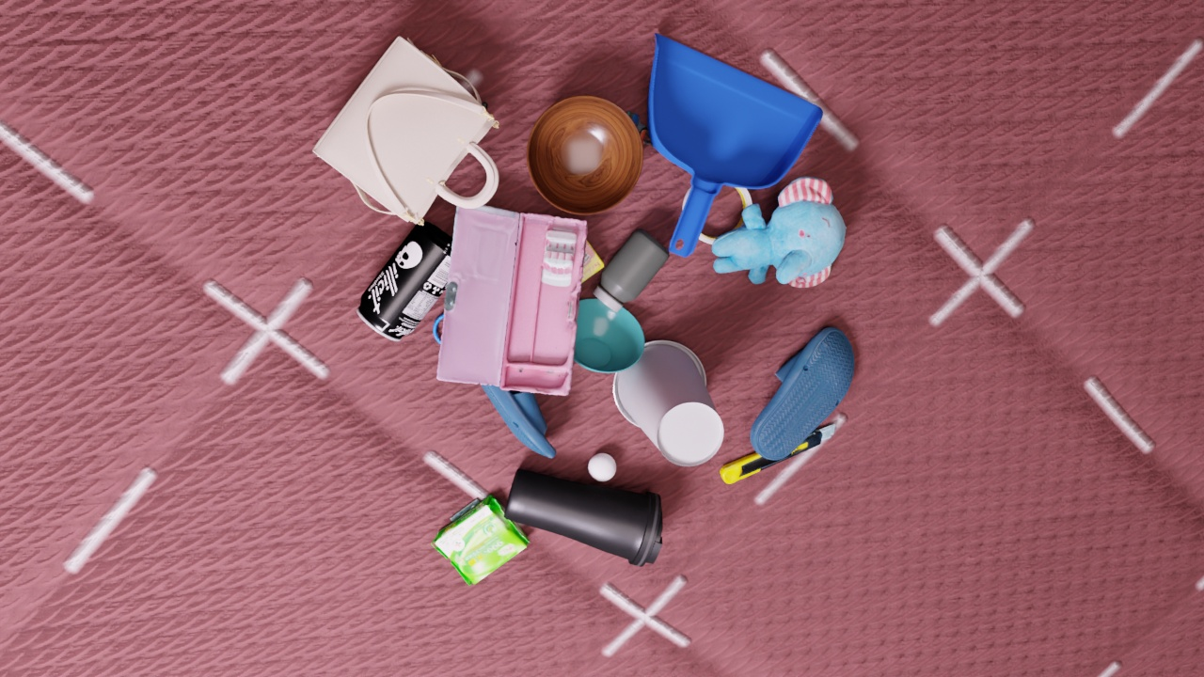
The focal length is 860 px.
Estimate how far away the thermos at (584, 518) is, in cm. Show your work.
Edges: (506, 505), (662, 533)
Real span parallel to the image plane ≈ 22.5 cm
Span in pixels = √((662 - 506)² + (533 - 505)²) = 158 px
Distance from the camera = focal length × real span / span in pixels = 860 × 22.5 / 158 = 122.5 cm
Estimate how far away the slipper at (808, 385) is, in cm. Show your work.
Edges: (851, 343), (751, 444)
Real span parallel to the image plane ≈ 20.4 cm
Span in pixels = √((851 - 751)² + (444 - 343)²) = 142 px
Distance from the camera = focal length × real span / span in pixels = 860 × 20.4 / 142 = 123.5 cm
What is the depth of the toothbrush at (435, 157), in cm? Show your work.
Edges: (416, 90), (416, 223)
Real span parallel to the image plane ≈ 17.2 cm
Span in pixels = 223 - 90 = 133 px
Distance from the camera = focal length × real span / span in pixels = 860 × 17.2 / 133 = 111.2 cm
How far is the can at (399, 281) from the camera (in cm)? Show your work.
Edges: (447, 234), (374, 331)
Real span parallel to the image plane ≈ 15.8 cm
Span in pixels = √((447 - 374)² + (331 - 234)²) = 121 px
Distance from the camera = focal length × real span / span in pixels = 860 × 15.8 / 121 = 112.3 cm
